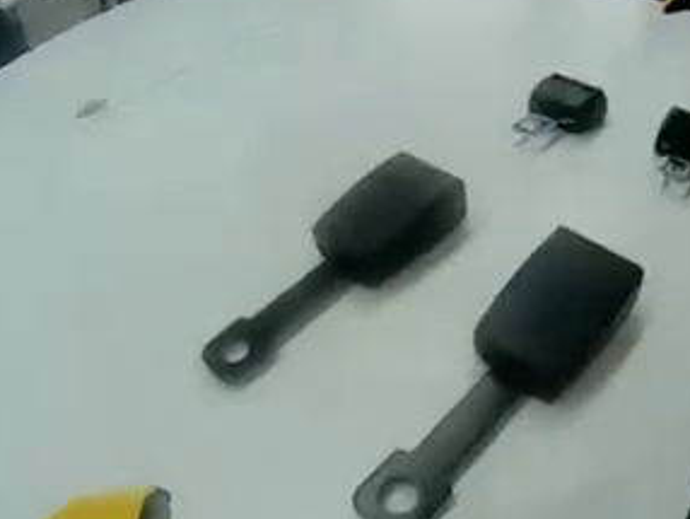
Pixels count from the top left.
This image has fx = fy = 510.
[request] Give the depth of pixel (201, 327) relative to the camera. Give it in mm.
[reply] 246 mm
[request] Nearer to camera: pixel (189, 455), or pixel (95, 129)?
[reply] Pixel (189, 455)
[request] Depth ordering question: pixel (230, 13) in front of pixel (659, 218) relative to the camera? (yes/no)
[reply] No
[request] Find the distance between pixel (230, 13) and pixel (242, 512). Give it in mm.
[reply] 606 mm
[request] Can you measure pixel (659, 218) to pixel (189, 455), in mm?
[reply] 277 mm
